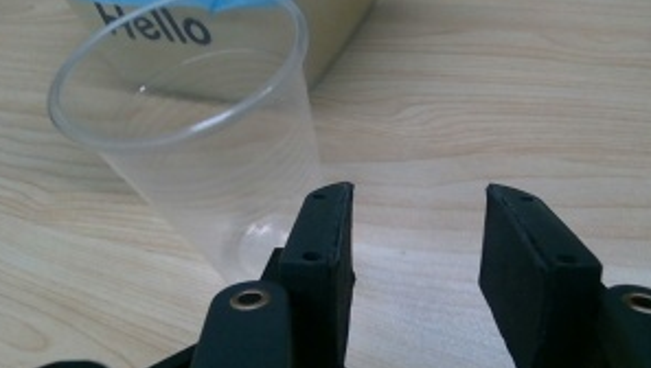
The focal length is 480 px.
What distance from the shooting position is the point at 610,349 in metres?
0.061

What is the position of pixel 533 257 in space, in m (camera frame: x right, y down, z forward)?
(0.033, 0.012, 0.072)

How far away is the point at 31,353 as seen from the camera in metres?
0.195

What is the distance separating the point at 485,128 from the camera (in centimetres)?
22.2

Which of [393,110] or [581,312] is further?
[393,110]

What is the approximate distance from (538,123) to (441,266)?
9.0 centimetres

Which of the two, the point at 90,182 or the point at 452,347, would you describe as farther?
the point at 90,182

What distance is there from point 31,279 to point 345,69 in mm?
183

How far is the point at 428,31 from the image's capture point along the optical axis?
28.2 cm

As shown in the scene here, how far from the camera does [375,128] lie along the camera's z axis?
0.237m

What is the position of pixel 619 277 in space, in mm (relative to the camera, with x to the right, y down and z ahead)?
(106, 34, 161)

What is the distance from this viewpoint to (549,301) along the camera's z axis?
0.068 metres

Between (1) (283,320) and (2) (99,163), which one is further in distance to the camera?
(2) (99,163)

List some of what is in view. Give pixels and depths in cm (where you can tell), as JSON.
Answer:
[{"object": "clear plastic cup", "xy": [198, 134]}, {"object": "bin", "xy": [347, 3], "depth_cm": 27.3}]

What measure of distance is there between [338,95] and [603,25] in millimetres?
156

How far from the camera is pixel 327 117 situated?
249 mm

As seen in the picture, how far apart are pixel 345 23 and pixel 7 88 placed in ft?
0.740

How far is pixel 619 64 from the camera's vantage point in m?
0.231
